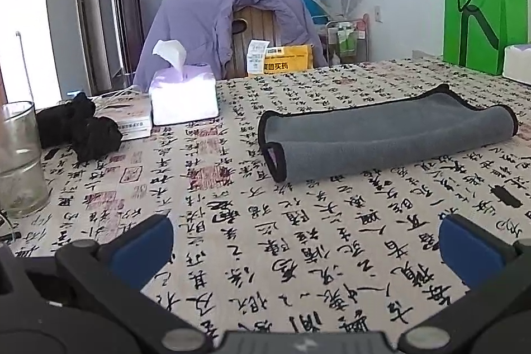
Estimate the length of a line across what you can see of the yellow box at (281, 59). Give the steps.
True size ~ 12.2 cm
Edges: (264, 61), (311, 57)
Size in the image = sqrt((311 - 264)**2 + (61 - 57)**2) = 47 px
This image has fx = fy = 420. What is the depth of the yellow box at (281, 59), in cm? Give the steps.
Distance from the camera = focal length * true size / size in the image = 420 * 12.2 / 47 = 109.0 cm
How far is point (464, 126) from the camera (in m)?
0.46
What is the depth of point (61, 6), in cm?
274.3
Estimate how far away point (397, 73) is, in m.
0.82
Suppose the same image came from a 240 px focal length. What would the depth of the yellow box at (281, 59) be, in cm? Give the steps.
Distance from the camera = focal length * true size / size in the image = 240 * 12.2 / 47 = 62.3 cm
